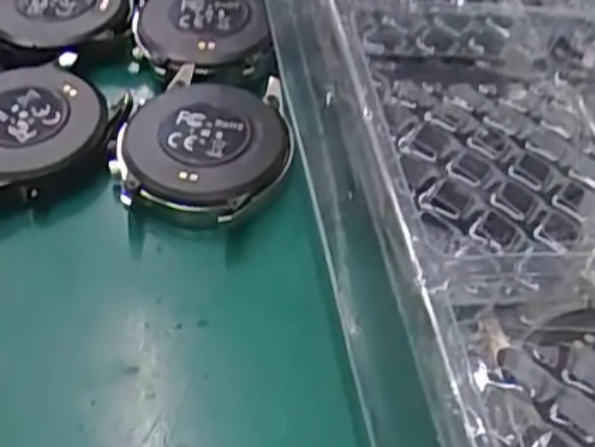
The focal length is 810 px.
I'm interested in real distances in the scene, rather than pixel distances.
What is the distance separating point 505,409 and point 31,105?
0.150 metres

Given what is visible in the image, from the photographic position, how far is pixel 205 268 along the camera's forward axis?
20.7 cm

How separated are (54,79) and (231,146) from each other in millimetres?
58

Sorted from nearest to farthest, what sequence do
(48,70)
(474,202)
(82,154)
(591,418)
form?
(591,418) < (474,202) < (82,154) < (48,70)

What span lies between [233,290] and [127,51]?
8.5cm

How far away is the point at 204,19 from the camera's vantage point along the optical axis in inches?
9.73

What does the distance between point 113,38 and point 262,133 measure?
2.43 inches

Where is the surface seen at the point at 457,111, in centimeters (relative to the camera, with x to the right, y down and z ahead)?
(3.5, -2.4, 17.7)

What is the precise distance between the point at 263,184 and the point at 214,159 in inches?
0.59

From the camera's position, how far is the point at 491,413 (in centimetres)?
12.1

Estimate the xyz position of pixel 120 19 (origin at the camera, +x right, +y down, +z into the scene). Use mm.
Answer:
(-54, -62, 245)

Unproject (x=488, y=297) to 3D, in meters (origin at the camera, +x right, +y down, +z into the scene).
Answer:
(0.033, 0.013, 0.140)

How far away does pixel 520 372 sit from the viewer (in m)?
0.128

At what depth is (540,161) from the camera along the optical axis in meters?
0.165

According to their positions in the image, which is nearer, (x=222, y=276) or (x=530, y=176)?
(x=530, y=176)

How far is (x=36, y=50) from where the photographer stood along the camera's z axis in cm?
23.7

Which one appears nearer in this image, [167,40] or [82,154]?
[82,154]

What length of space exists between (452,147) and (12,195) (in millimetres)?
110

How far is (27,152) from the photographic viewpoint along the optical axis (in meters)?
0.206

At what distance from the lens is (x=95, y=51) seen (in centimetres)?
24.3

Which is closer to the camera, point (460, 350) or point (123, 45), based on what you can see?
point (460, 350)

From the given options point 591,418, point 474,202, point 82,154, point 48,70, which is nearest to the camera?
point 591,418

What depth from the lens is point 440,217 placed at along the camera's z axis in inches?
5.96
